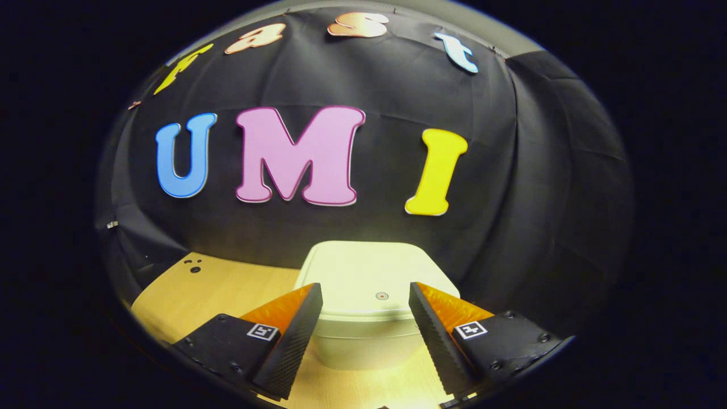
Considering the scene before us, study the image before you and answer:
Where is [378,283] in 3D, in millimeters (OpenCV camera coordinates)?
(19, 102, 208)

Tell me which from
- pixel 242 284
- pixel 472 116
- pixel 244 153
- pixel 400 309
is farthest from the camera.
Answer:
pixel 242 284

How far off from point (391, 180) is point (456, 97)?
385 mm

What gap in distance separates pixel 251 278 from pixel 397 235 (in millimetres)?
563

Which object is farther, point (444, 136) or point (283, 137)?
point (444, 136)

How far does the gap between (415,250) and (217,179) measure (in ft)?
1.893

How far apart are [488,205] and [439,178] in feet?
0.929

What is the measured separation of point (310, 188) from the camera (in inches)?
19.00

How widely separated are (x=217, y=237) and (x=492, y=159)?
1064 mm

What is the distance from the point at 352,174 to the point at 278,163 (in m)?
0.204

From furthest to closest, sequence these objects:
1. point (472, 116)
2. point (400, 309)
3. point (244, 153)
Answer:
point (472, 116)
point (244, 153)
point (400, 309)

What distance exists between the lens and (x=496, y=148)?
1.636 feet

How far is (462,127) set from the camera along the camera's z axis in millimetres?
457

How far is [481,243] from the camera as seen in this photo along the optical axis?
672mm

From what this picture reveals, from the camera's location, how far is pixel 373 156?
46.9 centimetres

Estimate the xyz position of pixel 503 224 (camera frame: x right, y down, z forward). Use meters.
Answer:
(0.587, 0.066, 0.600)

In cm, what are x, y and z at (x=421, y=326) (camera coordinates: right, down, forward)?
(3.9, 8.9, 9.6)

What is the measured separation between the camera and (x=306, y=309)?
0.099m

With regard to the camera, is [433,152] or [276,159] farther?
[433,152]

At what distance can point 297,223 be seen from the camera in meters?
0.528

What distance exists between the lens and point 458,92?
0.409 metres

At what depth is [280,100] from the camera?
0.363 metres

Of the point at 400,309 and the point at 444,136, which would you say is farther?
the point at 444,136
